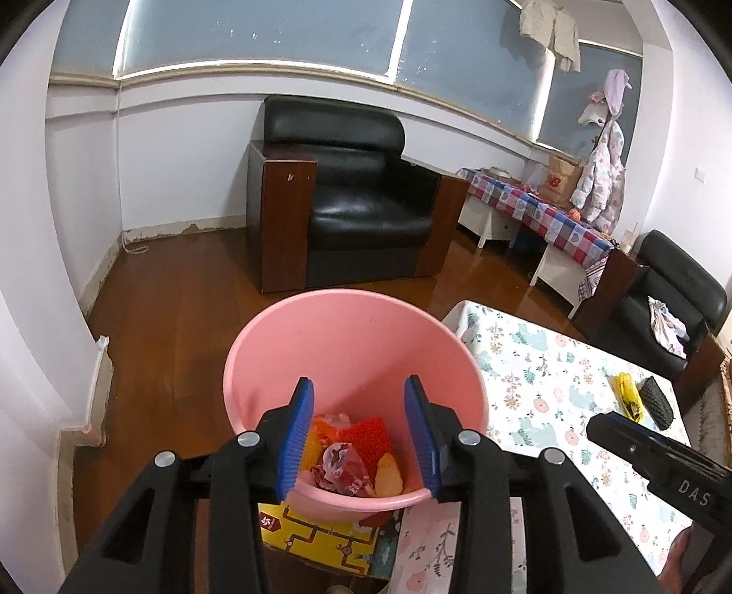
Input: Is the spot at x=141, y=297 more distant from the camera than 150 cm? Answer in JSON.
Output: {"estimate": false}
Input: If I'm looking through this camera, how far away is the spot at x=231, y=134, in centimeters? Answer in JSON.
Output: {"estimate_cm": 129.4}
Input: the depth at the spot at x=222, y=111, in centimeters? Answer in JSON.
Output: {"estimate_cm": 118.6}
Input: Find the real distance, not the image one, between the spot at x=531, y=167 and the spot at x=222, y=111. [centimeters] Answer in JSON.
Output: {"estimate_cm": 254.5}
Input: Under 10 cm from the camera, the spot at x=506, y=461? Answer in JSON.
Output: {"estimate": true}
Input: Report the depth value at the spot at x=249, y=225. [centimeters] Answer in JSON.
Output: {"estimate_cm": 122.3}
